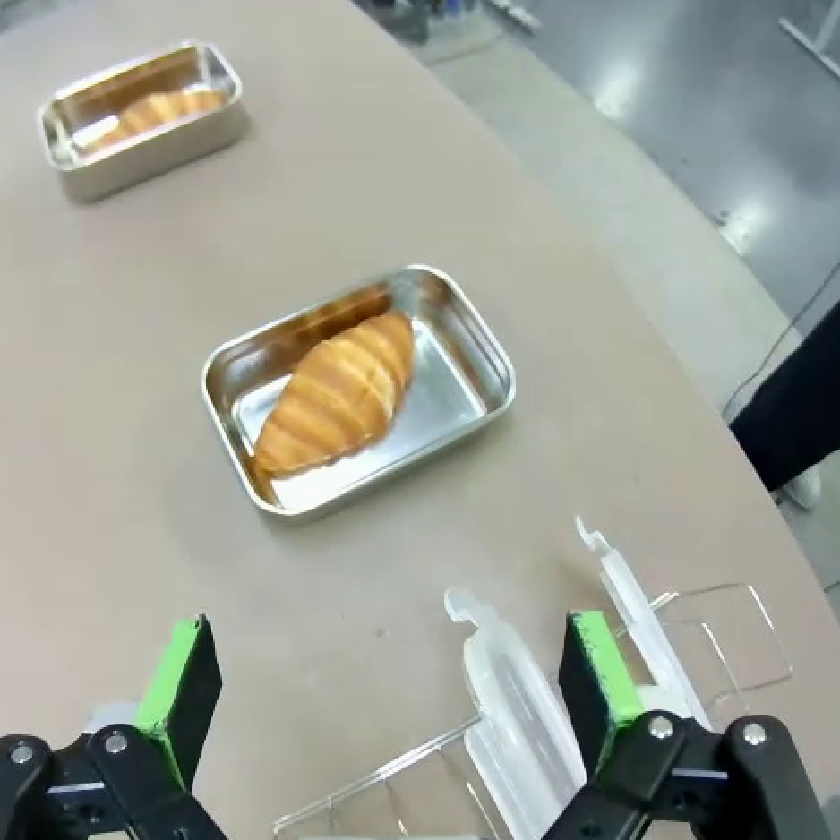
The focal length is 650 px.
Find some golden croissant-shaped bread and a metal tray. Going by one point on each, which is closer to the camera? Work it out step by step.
Golden croissant-shaped bread: at (337, 405), depth ≈ 41.8 cm
Metal tray: at (106, 140), depth ≈ 53.8 cm
Comparison: 41.8 < 53.8
Closer to the camera: golden croissant-shaped bread
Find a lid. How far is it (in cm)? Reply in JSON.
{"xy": [520, 744], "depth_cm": 22.7}
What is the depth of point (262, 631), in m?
0.399
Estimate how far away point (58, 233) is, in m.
0.534
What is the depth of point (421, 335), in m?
0.478
